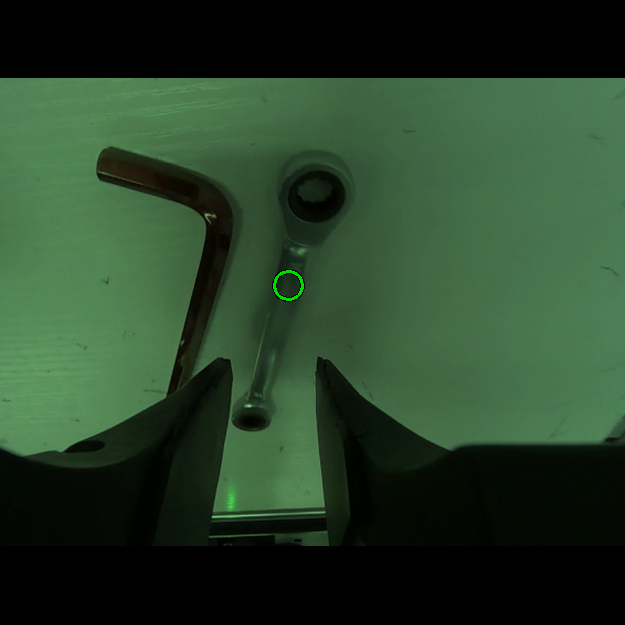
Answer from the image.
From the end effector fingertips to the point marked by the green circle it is 30 millimetres.
